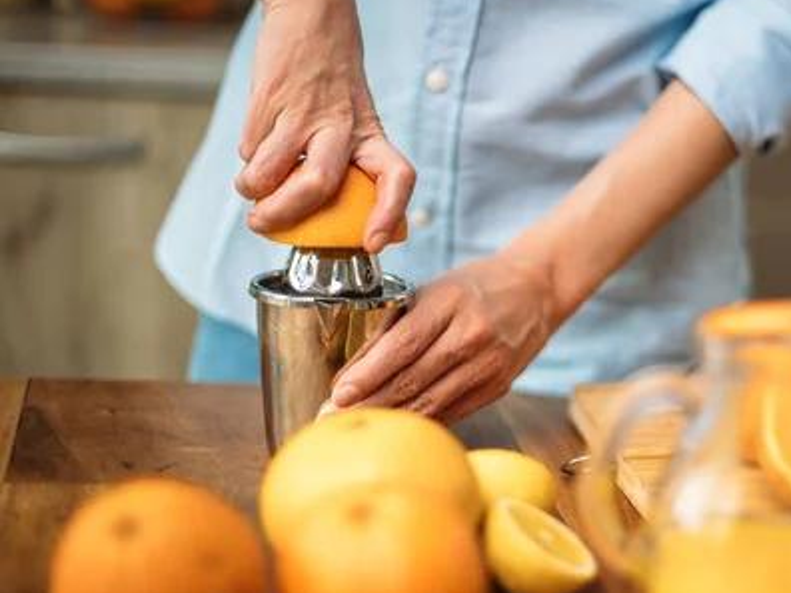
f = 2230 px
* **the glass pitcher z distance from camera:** 92.1 cm
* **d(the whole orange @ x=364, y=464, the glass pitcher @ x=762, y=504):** 17.7 cm
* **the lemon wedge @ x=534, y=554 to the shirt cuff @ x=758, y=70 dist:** 47.0 cm
